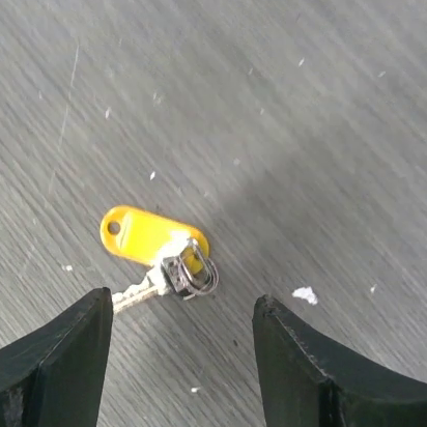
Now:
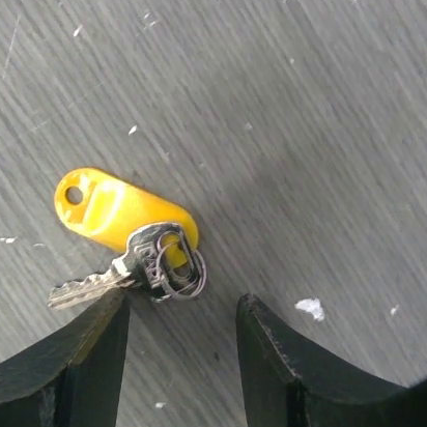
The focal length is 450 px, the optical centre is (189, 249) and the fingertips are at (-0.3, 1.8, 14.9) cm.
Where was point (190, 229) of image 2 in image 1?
[202, 242]
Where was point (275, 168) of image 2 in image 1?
[261, 189]
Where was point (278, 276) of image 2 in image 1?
[275, 272]
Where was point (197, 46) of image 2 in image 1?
[193, 111]
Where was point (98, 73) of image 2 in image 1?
[125, 138]
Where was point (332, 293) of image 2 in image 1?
[320, 281]
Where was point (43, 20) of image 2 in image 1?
[83, 108]
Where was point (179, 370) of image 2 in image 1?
[207, 358]
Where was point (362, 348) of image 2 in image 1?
[352, 324]
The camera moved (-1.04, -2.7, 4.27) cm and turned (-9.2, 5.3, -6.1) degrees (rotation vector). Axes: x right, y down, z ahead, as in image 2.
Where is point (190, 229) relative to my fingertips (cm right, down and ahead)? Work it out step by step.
Match in image 1: (202, 242)
Lens distortion: small
Corrected for the turn = (202, 242) rotated by (9.2, -5.3, 6.1) degrees = (165, 168)
Parallax in y = 168 - 229 = -61 px
Pixels from centre = 168 - 249 = -81 px
Depth = (focal length * move down - pixels from centre * move ahead) / parallax = (450 * (-2.7) - (-81) * 4.27) / (-61) = (-1215 - (-345.87)) / (-61) = -869.13 / (-61) = 14.2 cm
Right of the camera = (x - centre x) * depth / focal length = (190 - 189) * 14.2 / 450 = 0.0 cm
Down from the camera = (y - centre y) * depth / focal length = (229 - 249) * 14.2 / 450 = -0.6 cm
From the fingertips = (right, down, depth) - fingertips = (0.0, -0.6, 14.2) - (-0.3, 1.8, 14.9) = (0.3, -2.4, -0.7) cm
Would the fingertips close on that exact spot? no
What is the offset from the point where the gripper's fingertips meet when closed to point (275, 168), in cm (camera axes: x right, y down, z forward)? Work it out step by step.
Match in image 1: (261, 189)
Lens distortion: small
Corrected for the turn = (261, 189) rotated by (9.2, -5.3, 6.1) degrees = (230, 120)
Parallax in y = 120 - 168 = -48 px
Pixels from centre = 120 - 249 = -129 px
Depth = (focal length * move down - pixels from centre * move ahead) / parallax = (450 * (-2.7) - (-129) * 4.27) / (-48) = (-1215 - (-550.83)) / (-48) = -664.17 / (-48) = 13.8 cm
Right of the camera = (x - centre x) * depth / focal length = (275 - 189) * 13.8 / 450 = 2.6 cm
Down from the camera = (y - centre y) * depth / focal length = (168 - 249) * 13.8 / 450 = -2.5 cm
From the fingertips = (right, down, depth) - fingertips = (2.6, -2.5, 13.8) - (-0.3, 1.8, 14.9) = (2.9, -4.3, -1.1) cm
Would the fingertips close on that exact spot? no
